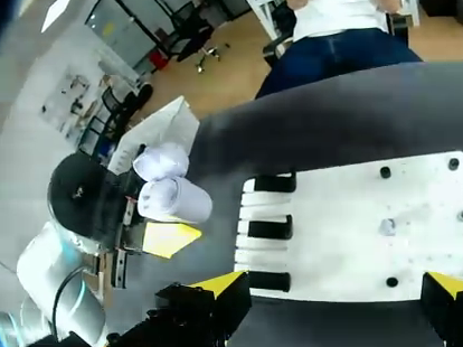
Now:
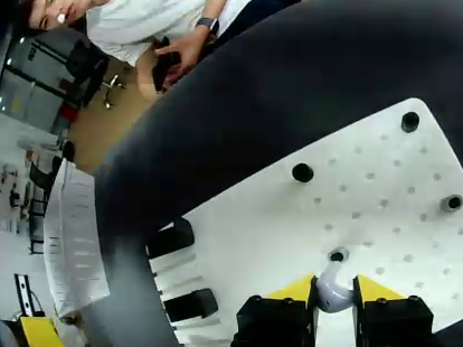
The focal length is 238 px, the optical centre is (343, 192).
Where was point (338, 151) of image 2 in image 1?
[409, 167]
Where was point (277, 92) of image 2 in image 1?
[381, 122]
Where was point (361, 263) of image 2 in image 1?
[401, 235]
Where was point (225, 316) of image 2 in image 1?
[292, 246]
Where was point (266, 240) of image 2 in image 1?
[348, 203]
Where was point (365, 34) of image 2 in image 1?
[445, 102]
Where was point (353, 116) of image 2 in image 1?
[423, 152]
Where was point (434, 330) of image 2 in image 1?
hidden
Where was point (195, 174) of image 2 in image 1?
[309, 151]
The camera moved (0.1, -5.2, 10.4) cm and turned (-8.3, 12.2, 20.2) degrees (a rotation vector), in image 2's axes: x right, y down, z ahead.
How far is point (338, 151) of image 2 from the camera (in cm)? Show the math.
Same point in image 1: (409, 167)
Lens distortion: small
Without the rotation = (409, 167) rotated by (8.3, -12.2, -20.2) degrees = (340, 121)
Shift in y = 121 - 151 = -30 px
Pixels from centre = 121 - 192 = -71 px
Depth = (focal length · move down - pixels from centre · move ahead) / shift = (238 · (-5.2) - (-71) · 10.4) / (-30) = (-1237.6 - (-738.4)) / (-30) = -499.2 / (-30) = 16.6 cm
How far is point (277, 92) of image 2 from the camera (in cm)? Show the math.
Same point in image 1: (381, 122)
Lens distortion: too large to triangulate
Depth by eye ≈ 18.5 cm
